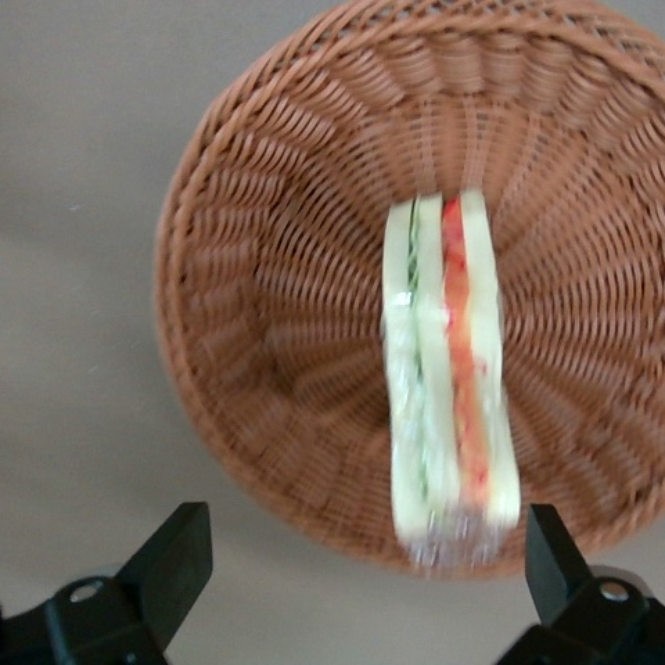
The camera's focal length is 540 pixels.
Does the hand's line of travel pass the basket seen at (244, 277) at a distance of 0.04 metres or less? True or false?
False

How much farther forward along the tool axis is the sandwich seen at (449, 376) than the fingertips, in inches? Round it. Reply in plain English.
The along-axis distance from the fingertips to the sandwich seen at (449, 376) works out to 2 inches.

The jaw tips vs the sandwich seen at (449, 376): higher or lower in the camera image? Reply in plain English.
The jaw tips are lower in the camera image.

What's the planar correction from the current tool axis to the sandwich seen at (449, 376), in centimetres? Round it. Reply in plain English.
In gripper coordinates, pointing the fingers straight at the sandwich seen at (449, 376) calls for a shift of 3 centimetres right and 3 centimetres up.

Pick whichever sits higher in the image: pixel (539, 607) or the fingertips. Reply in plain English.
The fingertips are higher in the image.

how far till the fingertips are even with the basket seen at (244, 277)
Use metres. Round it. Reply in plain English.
The forward distance from the fingertips along the gripper's axis to the basket seen at (244, 277) is 0.14 metres.

